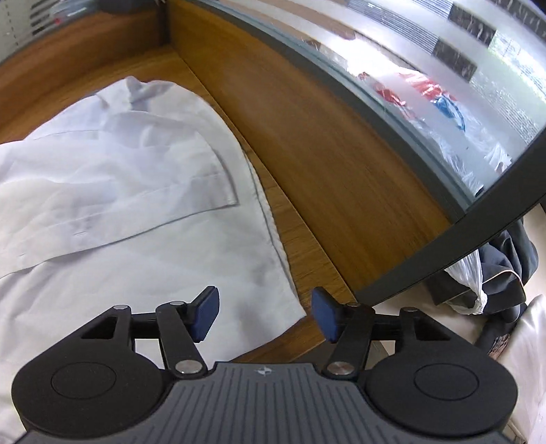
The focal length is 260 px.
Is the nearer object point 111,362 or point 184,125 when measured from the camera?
point 111,362

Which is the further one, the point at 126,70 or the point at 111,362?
the point at 126,70

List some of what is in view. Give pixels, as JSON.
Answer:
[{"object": "wooden partition", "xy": [324, 136]}]

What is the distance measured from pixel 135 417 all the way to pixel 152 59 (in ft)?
1.76

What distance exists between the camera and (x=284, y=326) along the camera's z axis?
0.20 meters

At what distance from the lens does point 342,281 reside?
219 millimetres

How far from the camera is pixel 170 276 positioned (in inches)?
8.16

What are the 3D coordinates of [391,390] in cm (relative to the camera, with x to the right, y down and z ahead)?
(2.6, 3.7, 4.4)

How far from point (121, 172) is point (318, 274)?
0.23 m

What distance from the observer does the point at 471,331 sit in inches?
9.75

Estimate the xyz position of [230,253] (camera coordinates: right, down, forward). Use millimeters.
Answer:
(-37, 28, 224)

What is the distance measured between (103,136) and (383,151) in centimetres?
31.2

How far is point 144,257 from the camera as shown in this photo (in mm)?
212

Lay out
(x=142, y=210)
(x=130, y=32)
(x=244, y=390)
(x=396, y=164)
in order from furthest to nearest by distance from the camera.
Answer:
(x=130, y=32), (x=142, y=210), (x=396, y=164), (x=244, y=390)

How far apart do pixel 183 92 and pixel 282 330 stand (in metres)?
0.33

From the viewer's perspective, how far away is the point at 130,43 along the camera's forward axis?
37.8 centimetres

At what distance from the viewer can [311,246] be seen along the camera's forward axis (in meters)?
0.23

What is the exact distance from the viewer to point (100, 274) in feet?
0.65
